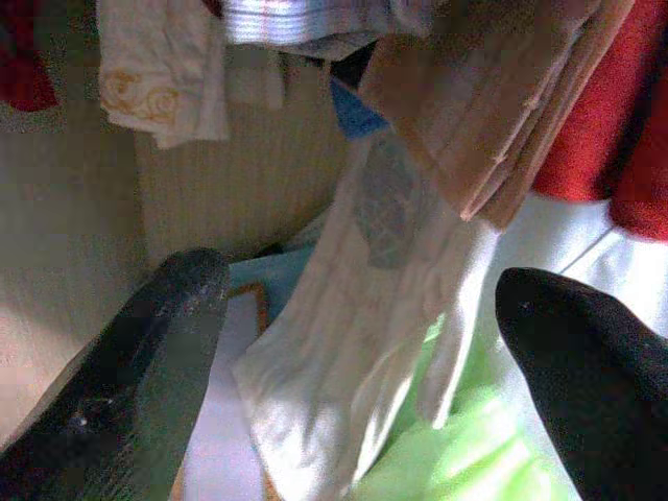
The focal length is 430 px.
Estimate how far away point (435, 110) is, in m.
0.148
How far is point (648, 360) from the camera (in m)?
0.062
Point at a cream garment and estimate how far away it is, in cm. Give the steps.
Position in the image: (161, 46)
Endpoints: (99, 75), (222, 71)
Span in the image = sqrt((222 - 99)^2 + (75 - 71)^2) = 123 px
Real span: about 9.7 cm
Distance = focal length * real span / span in the image = 430 * 9.7 / 123 = 33.9 cm
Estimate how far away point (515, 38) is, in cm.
11.4
